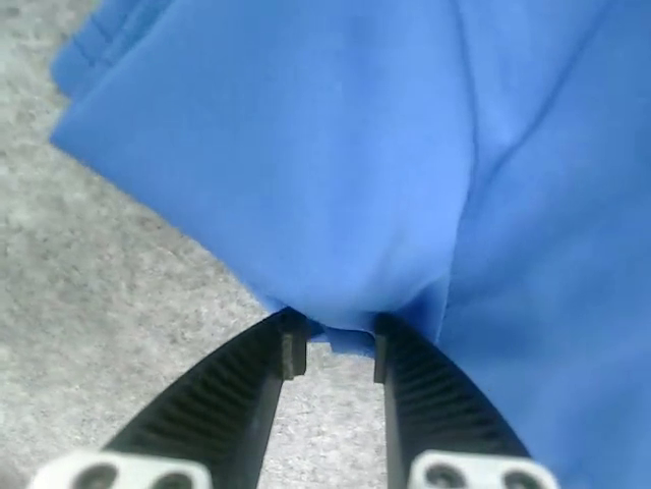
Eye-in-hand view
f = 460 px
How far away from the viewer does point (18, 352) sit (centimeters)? That's 15.2 centimeters.
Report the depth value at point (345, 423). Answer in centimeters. Roughly 15.2 centimeters from the viewpoint.
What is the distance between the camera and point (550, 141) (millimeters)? That's 101 millimeters.
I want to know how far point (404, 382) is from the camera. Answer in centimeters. I'd estimate 9.9 centimeters.
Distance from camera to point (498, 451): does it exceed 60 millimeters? Yes
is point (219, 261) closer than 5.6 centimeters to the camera No
